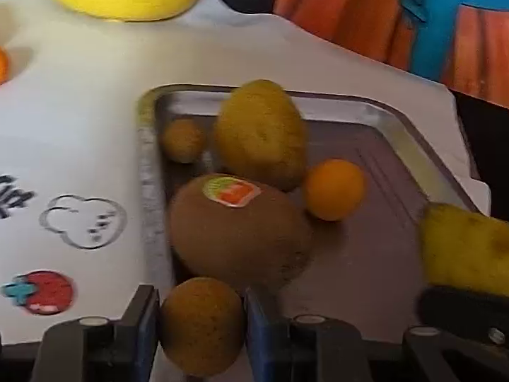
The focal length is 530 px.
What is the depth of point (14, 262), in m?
0.224
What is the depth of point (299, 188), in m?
0.307
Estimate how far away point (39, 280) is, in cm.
21.8
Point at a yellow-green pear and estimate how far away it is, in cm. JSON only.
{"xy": [260, 134], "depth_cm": 28.1}
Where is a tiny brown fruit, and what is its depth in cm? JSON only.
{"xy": [184, 139], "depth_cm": 30.5}
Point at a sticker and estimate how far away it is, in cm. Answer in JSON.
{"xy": [230, 190], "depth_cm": 21.8}
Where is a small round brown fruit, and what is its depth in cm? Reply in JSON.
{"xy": [201, 322], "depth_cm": 13.0}
